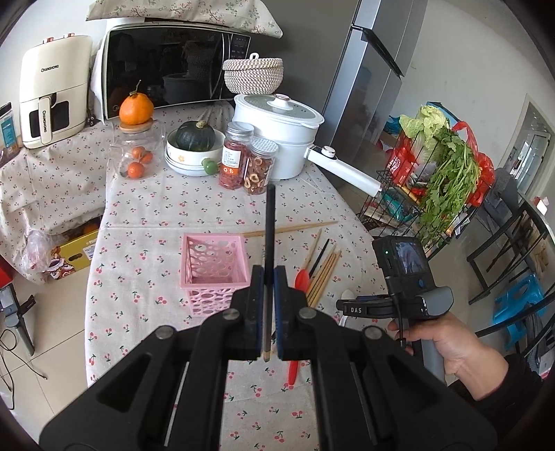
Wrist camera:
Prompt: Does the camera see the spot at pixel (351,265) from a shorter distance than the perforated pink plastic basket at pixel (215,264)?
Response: No

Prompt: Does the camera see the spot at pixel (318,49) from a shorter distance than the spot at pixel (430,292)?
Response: No

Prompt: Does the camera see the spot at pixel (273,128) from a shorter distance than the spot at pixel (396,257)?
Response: No

